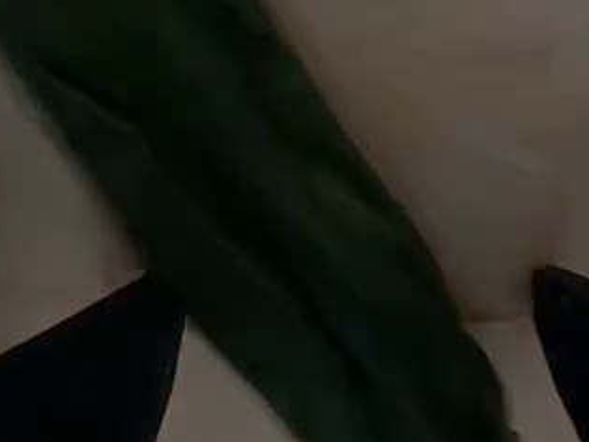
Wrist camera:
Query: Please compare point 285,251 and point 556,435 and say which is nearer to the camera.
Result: Measured from the camera, the closer of point 285,251 and point 556,435 is point 285,251.
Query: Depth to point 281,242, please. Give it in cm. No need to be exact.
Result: Point 281,242 lies at roughly 10cm from the camera.
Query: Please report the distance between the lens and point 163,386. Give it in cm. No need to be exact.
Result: In camera coordinates, point 163,386 has a depth of 10cm.
